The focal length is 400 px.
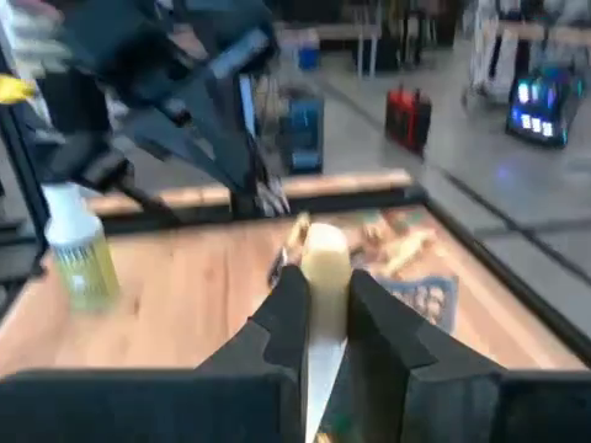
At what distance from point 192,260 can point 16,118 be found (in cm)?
35.1

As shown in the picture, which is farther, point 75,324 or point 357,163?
point 357,163

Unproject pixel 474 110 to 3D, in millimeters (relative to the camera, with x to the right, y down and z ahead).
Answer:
(1887, -1175, 4210)

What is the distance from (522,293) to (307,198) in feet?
1.41

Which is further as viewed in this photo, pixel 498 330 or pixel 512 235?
pixel 512 235

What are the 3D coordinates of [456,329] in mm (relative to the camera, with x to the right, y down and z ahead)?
(210, 141, 526)

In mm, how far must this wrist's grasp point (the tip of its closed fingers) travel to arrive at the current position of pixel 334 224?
662

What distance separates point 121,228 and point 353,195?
466 millimetres

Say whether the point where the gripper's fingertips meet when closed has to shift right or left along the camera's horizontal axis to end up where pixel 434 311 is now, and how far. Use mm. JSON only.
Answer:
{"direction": "right", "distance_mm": 123}

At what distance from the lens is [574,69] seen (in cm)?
319.3

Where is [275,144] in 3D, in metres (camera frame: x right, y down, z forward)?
(-0.165, -0.621, 3.217)

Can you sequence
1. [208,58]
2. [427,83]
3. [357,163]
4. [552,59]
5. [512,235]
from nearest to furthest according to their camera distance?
[208,58], [512,235], [357,163], [552,59], [427,83]

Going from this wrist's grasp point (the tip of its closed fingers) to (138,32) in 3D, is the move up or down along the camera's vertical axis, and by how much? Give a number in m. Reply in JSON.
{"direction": "up", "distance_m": 0.132}

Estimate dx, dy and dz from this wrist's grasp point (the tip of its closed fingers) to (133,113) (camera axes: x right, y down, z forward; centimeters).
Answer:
(-12.0, -9.1, 16.2)

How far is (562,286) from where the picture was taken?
1737mm

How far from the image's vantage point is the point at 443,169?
293.1 centimetres

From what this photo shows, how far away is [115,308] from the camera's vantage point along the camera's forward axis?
22.25 inches

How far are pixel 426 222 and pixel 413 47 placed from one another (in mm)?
5127

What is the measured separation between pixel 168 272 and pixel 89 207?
0.982 ft

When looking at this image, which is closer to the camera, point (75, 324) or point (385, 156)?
point (75, 324)

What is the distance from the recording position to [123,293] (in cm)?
59.5

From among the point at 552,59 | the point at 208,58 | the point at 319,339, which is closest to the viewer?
the point at 319,339

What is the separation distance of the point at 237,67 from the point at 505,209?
8.009 feet

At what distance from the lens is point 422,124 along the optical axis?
10.254ft

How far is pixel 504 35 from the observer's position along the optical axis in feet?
12.33

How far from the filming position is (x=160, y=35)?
25.6 cm

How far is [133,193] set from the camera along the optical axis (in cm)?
70.5
